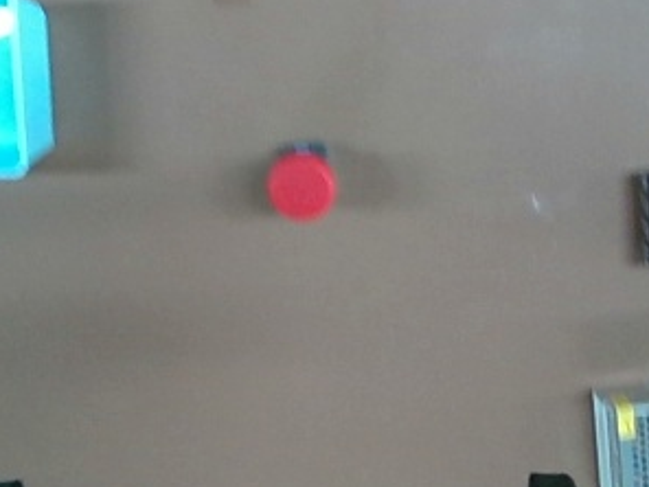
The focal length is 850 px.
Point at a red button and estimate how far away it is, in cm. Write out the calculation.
Location: (301, 187)
Edge pixels: (268, 186), (336, 186)
Apparent span = 336 - 268 = 68 px
Real span ~ 3.9 cm
Distance = focal length * real span / apparent span = 850 * 3.9 / 68 = 48.8 cm
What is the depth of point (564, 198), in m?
0.561
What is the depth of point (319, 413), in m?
0.580
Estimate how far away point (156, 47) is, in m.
0.546
